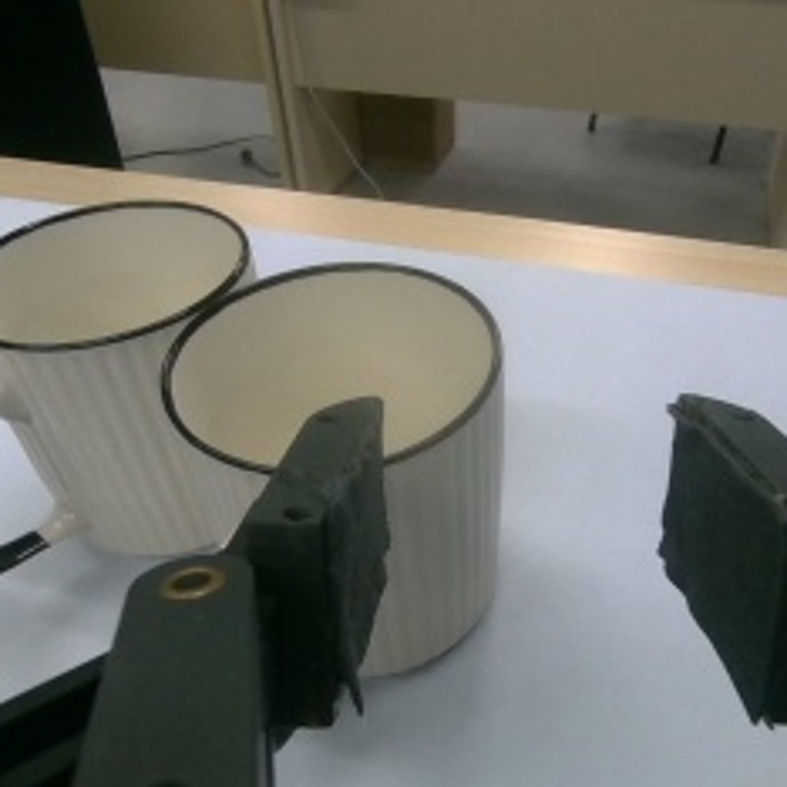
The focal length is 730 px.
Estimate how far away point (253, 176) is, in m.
2.110
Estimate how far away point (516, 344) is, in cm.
35.2
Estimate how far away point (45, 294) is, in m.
0.245
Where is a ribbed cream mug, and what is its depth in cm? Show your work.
Position in the image: (75, 297)
Edge pixels: (55, 216), (55, 539)
Apparent size = 539 - 216 = 323 px
Physical size ≈ 10.7 cm
Distance = focal length * physical size / apparent size = 730 * 10.7 / 323 = 24.2 cm
